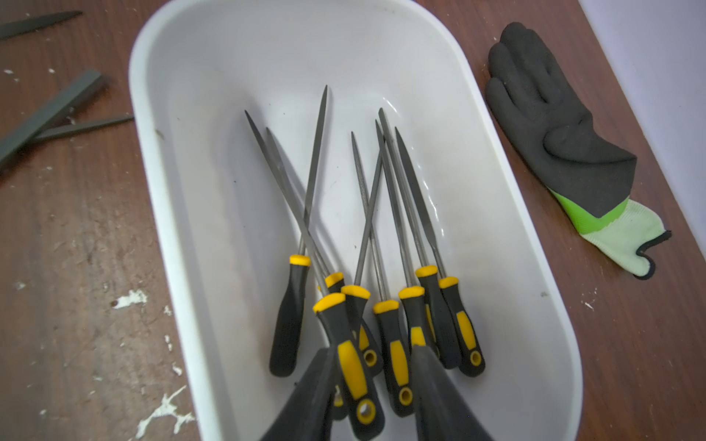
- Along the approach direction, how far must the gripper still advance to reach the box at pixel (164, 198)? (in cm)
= 2.2
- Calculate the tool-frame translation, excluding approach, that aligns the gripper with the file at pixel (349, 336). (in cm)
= left by 0.7 / down by 2.1
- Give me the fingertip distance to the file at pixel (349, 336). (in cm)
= 3.6
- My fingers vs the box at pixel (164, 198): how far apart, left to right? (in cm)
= left by 7.4
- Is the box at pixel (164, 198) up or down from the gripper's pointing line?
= up
